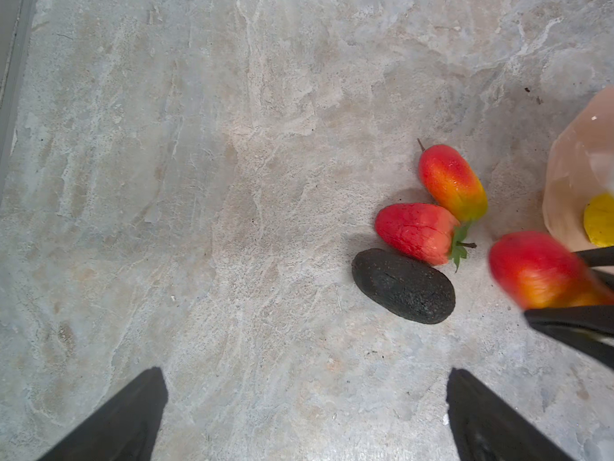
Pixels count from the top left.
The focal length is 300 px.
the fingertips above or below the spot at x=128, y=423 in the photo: Above.
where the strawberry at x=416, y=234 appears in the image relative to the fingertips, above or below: Above.
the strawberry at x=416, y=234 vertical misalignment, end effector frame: 2.3 inches down.
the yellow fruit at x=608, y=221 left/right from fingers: 11.6 inches right.
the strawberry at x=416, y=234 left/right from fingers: 4.0 inches right.
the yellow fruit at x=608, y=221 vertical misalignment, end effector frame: 2.3 inches down.
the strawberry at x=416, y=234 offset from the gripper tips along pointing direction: 6.8 inches.
